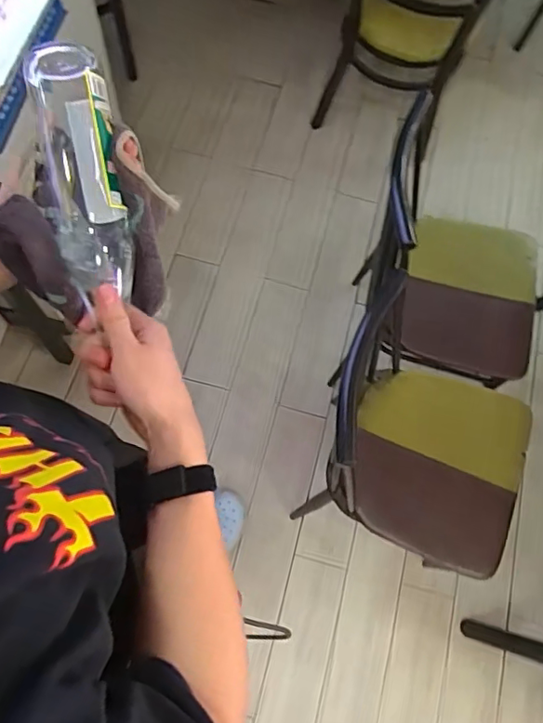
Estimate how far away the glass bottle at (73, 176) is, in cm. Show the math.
Endpoints: (35, 49), (89, 311)
Real span ≈ 23.0 cm
Span in the image = sqrt((89 - 35)^2 + (311 - 49)^2) = 268 px
Focal length ≈ 550 px
Depth = focal length * real span / span in the image = 550 * 23.0 / 268 = 47.2 cm
